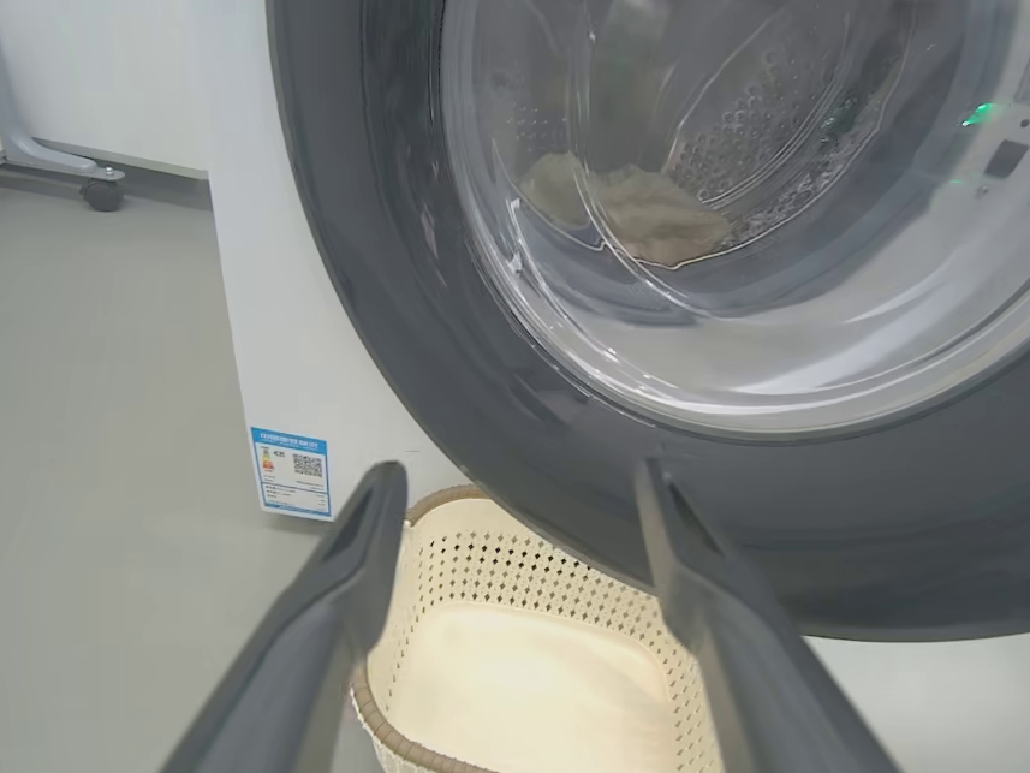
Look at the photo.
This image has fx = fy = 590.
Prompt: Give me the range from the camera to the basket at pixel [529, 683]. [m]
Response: approx. 0.464 meters

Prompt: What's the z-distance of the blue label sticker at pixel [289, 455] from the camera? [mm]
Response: approx. 453 millimeters

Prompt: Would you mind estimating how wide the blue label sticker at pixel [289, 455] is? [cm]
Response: approx. 5.5 centimeters

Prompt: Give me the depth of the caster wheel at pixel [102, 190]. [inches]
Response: approx. 31.5 inches

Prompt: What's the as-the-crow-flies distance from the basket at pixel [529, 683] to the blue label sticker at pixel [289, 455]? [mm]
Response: approx. 258 millimeters

